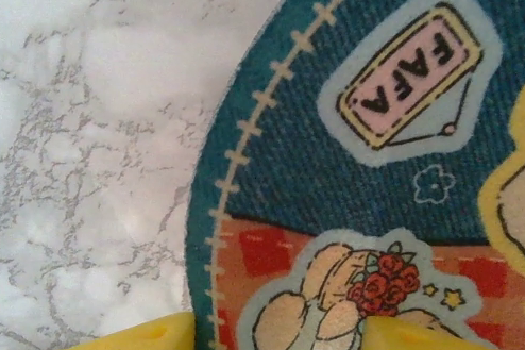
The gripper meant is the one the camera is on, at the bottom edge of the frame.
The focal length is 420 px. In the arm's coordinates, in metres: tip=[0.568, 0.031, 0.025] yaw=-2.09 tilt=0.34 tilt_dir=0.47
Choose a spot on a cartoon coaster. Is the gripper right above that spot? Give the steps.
Cartoon coaster: at (410, 162)
Going straight down, the gripper lands at: (284, 335)
Offset right in the picture ≈ 0.025 m
Offset up in the picture ≈ 0.042 m
Picture right, in the arm's axes = (cos(yaw), sin(yaw)) = (cos(-2.09), sin(-2.09)) = (-0.496, -0.868)
Picture up, in the arm's axes = (-sin(yaw), cos(yaw)) = (0.868, -0.496)
Move = offset right * picture right + offset up * picture up = 0.025 * (-0.496, -0.868) + 0.042 * (0.868, -0.496) = (0.024, -0.043) m
New position = tip + move = (0.568, 0.031) + (0.024, -0.043) = (0.592, -0.012) m
Distance to move = sqrt(0.024^2 + (-0.043)^2) = 0.049 m
Lined up (within 0.02 m)? 0.049 >= 0.02, so no
